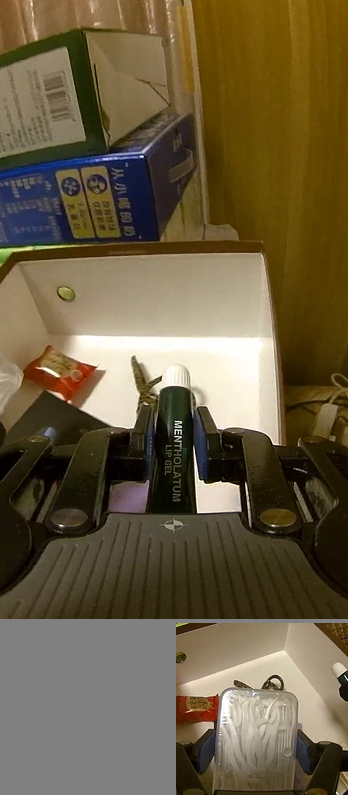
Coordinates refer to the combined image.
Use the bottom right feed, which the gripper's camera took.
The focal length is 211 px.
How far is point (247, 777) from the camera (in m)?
0.127
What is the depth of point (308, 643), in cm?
33.2
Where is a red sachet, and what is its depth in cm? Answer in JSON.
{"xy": [194, 708], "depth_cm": 28.5}
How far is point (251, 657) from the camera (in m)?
0.377
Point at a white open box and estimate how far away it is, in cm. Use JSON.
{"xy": [214, 649], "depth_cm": 32.0}
